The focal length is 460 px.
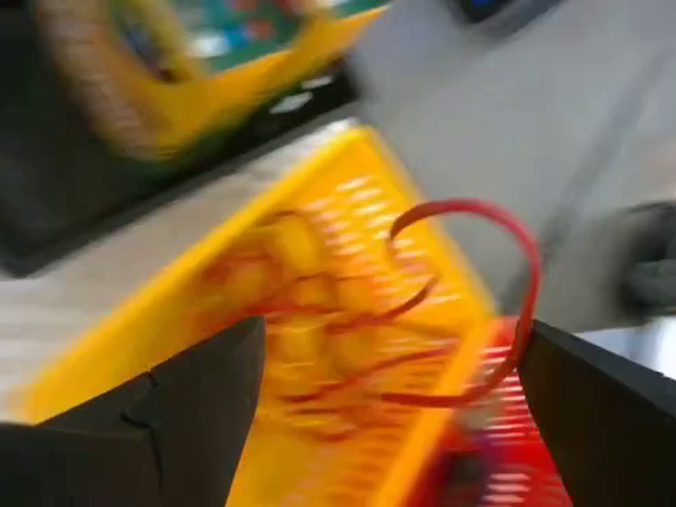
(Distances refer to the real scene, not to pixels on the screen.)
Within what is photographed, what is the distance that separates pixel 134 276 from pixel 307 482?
0.109m

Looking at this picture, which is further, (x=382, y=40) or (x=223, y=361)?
(x=382, y=40)

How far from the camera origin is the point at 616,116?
2.886 m

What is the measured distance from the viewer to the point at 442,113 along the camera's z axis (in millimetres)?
1878

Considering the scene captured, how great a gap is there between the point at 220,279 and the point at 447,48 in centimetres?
208.8

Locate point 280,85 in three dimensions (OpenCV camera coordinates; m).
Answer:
(-0.022, -0.064, 0.175)

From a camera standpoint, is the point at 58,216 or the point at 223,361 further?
the point at 58,216

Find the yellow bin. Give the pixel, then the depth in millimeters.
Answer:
[317,295], 223 millimeters

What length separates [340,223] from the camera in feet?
0.730

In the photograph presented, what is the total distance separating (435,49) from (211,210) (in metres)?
1.997

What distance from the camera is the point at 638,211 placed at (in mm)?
2775

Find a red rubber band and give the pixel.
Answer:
(524, 318)

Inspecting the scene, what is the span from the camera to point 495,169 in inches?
78.79

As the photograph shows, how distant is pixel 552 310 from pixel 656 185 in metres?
1.703

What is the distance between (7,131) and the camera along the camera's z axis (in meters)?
0.168

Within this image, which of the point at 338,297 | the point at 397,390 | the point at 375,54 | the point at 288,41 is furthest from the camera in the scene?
the point at 375,54

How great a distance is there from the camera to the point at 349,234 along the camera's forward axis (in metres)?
0.224

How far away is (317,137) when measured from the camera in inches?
8.75

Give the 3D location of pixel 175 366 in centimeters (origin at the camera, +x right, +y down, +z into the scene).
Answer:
(-2.7, 1.9, 7.6)
